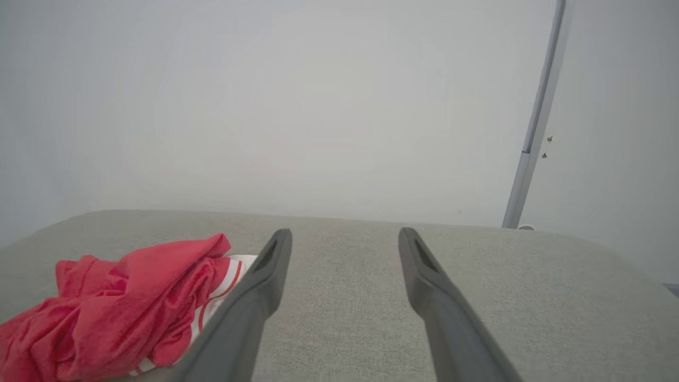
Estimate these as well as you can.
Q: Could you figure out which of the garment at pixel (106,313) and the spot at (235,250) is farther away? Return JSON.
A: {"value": "spot at (235,250)"}
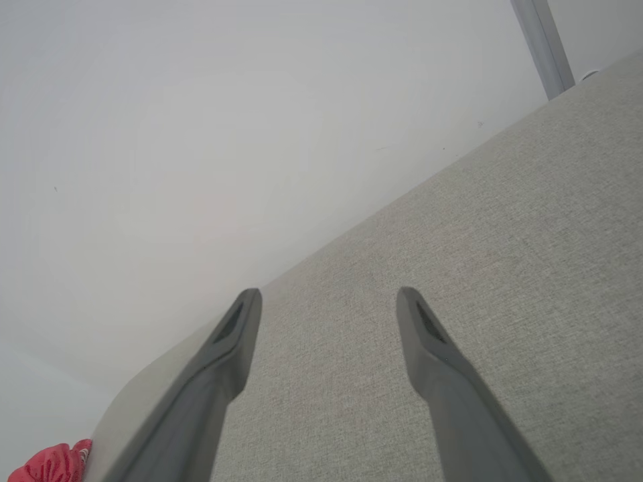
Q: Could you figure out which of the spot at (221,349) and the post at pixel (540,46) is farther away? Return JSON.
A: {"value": "post at pixel (540,46)"}
